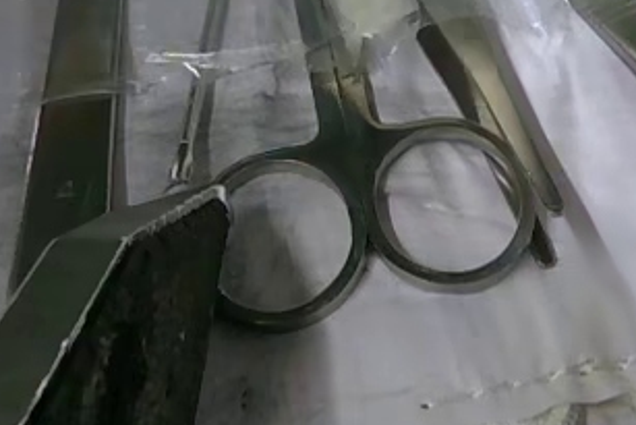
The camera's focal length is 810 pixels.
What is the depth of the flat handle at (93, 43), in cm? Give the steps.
Actual span ≈ 1.0 cm
Edge pixels: (53, 38), (125, 48)
Span in pixels = √((125 − 53)² + (48 − 38)²) = 73 px
Depth = focal length × actual span ÷ span in pixels = 810 × 1.0 ÷ 73 = 11.1 cm
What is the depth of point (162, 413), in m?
0.07
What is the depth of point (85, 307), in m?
0.06
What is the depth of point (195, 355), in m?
0.08
